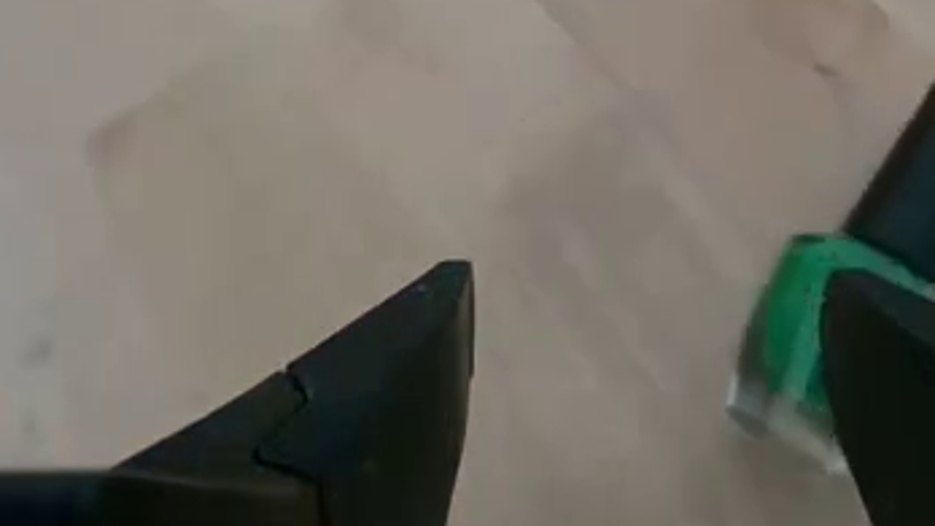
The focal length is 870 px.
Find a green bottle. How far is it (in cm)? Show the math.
Pixel: (904, 233)
Edges: (822, 235), (930, 291)
Apparent size = sqrt((930 - 822)**2 + (291 - 235)**2) = 122 px
Physical size ~ 1.8 cm
Depth = focal length * physical size / apparent size = 870 * 1.8 / 122 = 12.8 cm
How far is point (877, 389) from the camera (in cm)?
8.8
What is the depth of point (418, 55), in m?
0.17
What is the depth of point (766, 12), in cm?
16.5
